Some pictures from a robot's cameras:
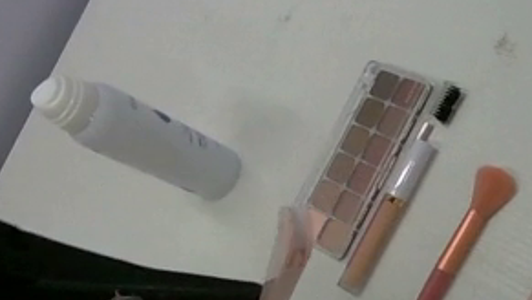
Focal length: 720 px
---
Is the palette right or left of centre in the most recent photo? Right.
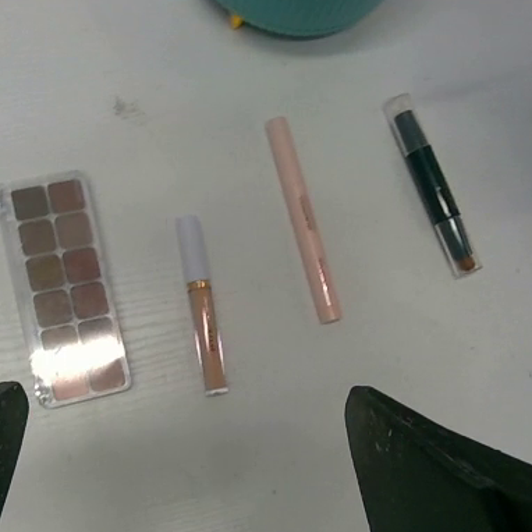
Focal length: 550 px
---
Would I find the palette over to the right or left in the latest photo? Left.
